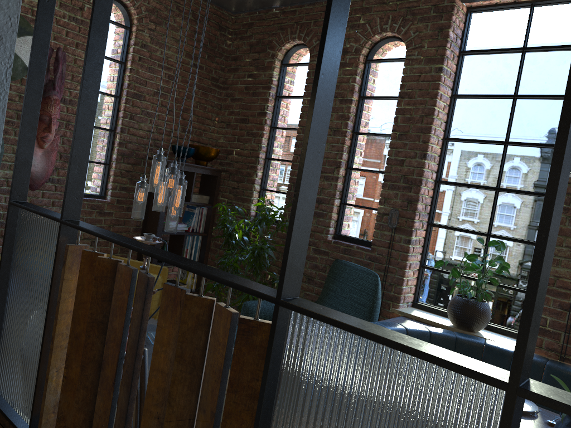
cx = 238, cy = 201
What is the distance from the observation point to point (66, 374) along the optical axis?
3.97 ft

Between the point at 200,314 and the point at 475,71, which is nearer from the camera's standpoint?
the point at 200,314

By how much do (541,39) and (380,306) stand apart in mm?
2222

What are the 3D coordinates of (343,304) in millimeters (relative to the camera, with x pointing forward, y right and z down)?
(3699, 792, 773)

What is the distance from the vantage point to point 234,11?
203 inches

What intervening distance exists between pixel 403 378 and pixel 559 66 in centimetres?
359

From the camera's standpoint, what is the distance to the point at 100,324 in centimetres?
115

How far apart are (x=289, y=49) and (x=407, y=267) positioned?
238 centimetres

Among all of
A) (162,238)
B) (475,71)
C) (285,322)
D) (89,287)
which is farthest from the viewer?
(162,238)

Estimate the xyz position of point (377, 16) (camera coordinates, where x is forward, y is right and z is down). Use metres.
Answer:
(4.06, 1.14, -1.53)

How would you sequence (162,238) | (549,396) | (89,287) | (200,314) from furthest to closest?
(162,238)
(89,287)
(200,314)
(549,396)

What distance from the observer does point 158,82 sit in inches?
183

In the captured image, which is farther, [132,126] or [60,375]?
[132,126]

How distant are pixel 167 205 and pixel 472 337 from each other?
2.19 meters

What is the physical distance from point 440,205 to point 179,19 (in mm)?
2934

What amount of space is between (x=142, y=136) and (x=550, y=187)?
4.29 m

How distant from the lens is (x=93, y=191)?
447 centimetres

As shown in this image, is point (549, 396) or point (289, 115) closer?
point (549, 396)

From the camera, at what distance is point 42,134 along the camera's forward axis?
12.5 ft

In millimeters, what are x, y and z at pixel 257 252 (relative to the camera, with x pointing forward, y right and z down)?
(4031, 153, 417)

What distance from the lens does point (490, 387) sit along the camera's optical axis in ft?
1.96

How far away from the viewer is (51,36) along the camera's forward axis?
12.6 ft

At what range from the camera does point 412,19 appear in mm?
3856
